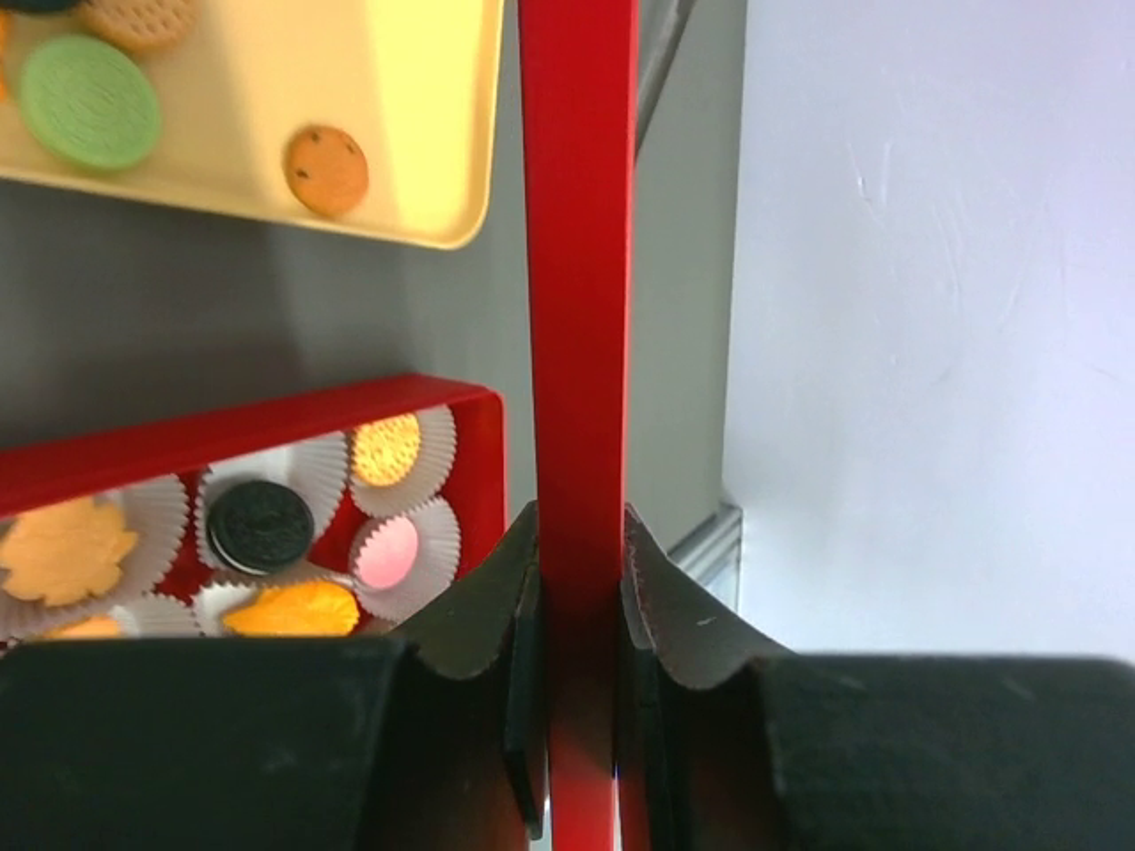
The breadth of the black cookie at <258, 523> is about 49 mm.
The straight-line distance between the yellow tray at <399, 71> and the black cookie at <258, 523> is 242 mm.
